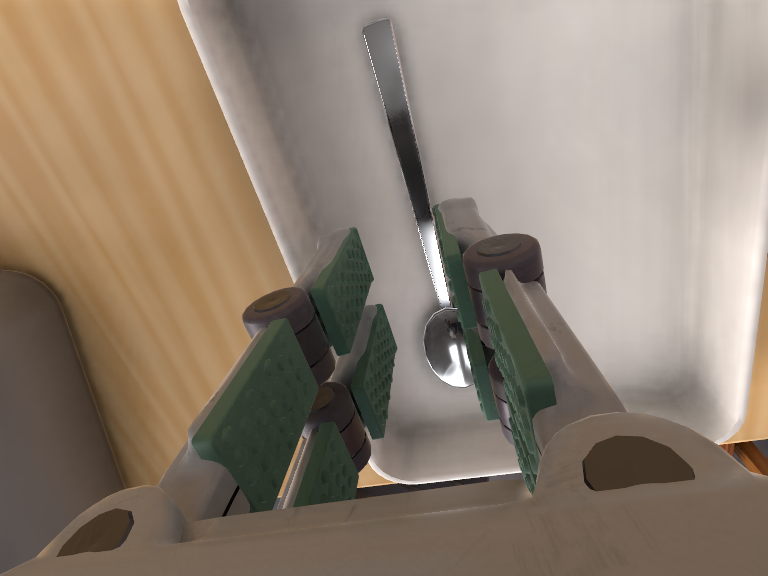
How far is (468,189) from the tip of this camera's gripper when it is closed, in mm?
73

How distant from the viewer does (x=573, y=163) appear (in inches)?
6.59

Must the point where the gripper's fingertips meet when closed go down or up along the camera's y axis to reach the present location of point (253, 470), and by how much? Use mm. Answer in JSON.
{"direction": "down", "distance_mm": 23}

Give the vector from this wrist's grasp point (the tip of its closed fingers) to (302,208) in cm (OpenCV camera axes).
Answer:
(-4.4, -4.1, 5.0)

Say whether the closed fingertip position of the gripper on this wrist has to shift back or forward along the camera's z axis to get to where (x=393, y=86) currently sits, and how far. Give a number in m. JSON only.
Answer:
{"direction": "forward", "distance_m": 0.029}

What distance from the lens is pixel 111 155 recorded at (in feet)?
0.616

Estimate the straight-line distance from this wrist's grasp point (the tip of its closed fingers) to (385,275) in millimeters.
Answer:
70

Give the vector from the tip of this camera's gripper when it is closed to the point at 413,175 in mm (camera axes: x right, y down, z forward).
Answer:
(3, -53, 43)

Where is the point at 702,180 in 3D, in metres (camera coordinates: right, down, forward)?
(0.126, -0.042, 0.162)

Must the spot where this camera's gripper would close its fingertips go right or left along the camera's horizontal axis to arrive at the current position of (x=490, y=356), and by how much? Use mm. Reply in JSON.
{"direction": "right", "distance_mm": 20}

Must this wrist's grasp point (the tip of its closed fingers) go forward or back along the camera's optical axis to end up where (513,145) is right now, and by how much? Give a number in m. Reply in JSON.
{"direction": "forward", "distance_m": 0.038}

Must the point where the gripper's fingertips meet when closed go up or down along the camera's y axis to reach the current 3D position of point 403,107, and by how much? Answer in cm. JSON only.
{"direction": "up", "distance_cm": 7.7}

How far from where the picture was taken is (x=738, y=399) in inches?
6.75

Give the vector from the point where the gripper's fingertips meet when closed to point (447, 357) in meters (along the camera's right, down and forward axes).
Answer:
(0.024, 0.030, 0.084)

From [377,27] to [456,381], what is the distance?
163 millimetres

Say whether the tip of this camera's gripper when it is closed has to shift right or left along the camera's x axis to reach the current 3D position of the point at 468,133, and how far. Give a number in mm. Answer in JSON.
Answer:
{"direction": "right", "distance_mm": 25}

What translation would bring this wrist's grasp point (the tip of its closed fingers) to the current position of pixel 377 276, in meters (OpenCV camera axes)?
(-0.012, -0.011, 0.070)

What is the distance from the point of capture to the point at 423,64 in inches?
6.14
